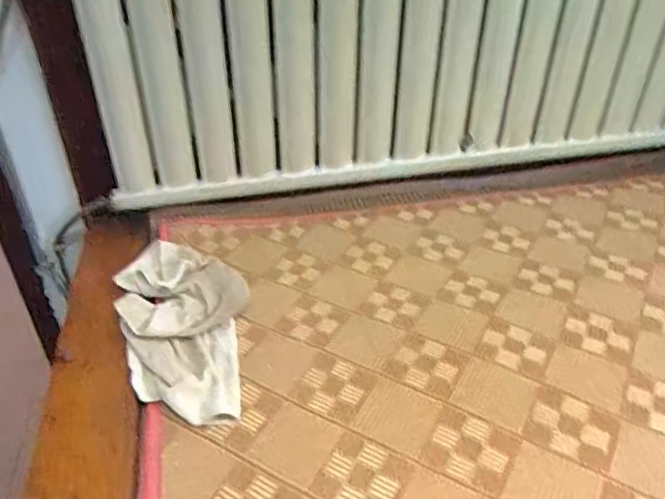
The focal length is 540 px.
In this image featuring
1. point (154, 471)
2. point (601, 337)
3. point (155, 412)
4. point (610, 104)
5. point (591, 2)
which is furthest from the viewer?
point (610, 104)

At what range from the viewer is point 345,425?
73.6 centimetres

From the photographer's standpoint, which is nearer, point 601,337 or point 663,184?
point 601,337

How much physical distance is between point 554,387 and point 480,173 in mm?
566

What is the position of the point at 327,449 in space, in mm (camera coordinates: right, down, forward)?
(-8, 259, 702)

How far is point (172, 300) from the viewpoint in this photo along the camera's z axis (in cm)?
89.2

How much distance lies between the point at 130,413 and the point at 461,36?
910mm

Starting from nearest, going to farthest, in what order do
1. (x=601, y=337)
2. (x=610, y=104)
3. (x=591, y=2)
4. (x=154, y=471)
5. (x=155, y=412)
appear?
(x=154, y=471) → (x=155, y=412) → (x=601, y=337) → (x=591, y=2) → (x=610, y=104)

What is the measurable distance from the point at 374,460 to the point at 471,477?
0.386 feet

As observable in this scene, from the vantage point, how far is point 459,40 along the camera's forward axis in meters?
1.092

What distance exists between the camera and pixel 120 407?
736 millimetres

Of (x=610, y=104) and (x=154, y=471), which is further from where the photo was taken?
(x=610, y=104)

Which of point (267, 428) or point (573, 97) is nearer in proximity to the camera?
point (267, 428)

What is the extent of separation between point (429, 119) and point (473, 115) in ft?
0.298

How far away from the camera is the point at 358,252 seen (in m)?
1.044

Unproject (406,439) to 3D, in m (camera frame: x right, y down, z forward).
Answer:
(0.095, 0.247, 0.712)

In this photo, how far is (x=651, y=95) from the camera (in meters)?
1.236

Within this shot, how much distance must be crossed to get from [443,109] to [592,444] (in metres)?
0.718

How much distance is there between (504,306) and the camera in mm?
925

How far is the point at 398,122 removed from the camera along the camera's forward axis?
1190 millimetres

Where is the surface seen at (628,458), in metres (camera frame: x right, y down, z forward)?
(0.370, 0.262, 0.702)

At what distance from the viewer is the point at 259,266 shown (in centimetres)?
100.8

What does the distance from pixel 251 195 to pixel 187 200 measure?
0.428 feet
